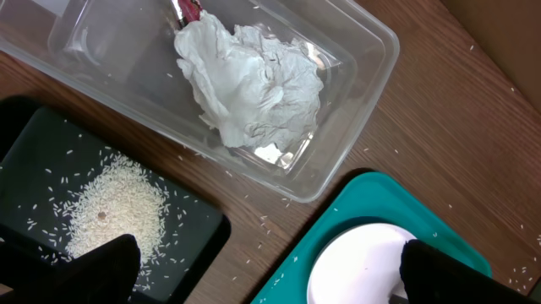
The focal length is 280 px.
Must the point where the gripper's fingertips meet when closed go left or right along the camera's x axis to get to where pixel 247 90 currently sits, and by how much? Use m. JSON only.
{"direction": "left", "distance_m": 0.027}

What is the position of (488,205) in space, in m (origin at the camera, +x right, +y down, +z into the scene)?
(0.340, 0.083, 0.427)

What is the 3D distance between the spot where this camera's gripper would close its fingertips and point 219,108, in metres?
0.218

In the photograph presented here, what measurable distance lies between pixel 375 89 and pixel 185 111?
21.3 cm

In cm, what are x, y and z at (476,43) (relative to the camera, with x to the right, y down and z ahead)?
(29.2, -15.6, 38.7)

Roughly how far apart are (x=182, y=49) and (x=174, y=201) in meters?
0.181

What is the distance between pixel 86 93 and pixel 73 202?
0.541 feet

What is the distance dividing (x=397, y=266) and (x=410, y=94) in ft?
0.832

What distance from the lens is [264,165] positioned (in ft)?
1.163

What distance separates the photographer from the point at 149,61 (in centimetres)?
31.6

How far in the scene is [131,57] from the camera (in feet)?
1.024

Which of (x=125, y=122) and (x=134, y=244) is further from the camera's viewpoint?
(x=125, y=122)

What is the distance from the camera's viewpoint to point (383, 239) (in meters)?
0.397

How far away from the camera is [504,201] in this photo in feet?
1.415

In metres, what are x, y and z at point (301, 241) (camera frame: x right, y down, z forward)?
(0.040, 0.121, 0.372)

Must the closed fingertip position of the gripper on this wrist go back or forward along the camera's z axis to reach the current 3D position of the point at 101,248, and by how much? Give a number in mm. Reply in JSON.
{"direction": "back", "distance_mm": 17}

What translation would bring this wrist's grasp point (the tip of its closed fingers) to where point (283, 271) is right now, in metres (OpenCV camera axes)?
(0.018, 0.131, 0.285)

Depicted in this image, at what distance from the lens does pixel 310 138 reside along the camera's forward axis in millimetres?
352

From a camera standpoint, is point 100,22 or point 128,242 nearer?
point 128,242

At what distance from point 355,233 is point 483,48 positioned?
1.057ft

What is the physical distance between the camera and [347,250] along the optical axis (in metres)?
0.390

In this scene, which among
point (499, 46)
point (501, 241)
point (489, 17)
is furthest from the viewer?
point (501, 241)

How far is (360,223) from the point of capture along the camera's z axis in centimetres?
39.0

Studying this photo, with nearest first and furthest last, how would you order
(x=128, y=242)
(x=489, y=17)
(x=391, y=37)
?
(x=128, y=242) < (x=391, y=37) < (x=489, y=17)

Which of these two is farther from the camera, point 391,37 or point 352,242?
point 352,242

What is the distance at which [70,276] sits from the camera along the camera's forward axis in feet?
0.210

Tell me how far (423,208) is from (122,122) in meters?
0.417
